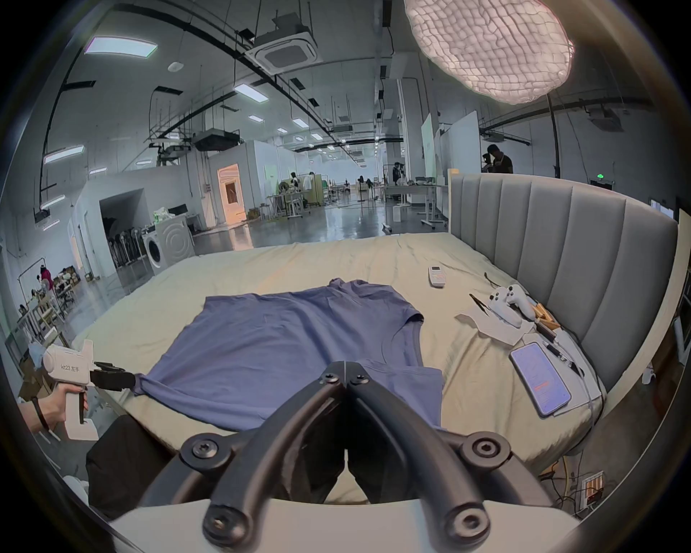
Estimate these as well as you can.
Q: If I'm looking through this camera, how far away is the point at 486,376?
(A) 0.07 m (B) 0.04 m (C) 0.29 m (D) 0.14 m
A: (C) 0.29 m
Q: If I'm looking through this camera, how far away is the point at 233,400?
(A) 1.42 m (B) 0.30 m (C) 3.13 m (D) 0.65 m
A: (B) 0.30 m
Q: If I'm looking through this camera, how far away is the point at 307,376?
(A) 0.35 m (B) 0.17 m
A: (A) 0.35 m
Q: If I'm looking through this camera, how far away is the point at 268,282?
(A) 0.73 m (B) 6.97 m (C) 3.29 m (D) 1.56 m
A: (A) 0.73 m
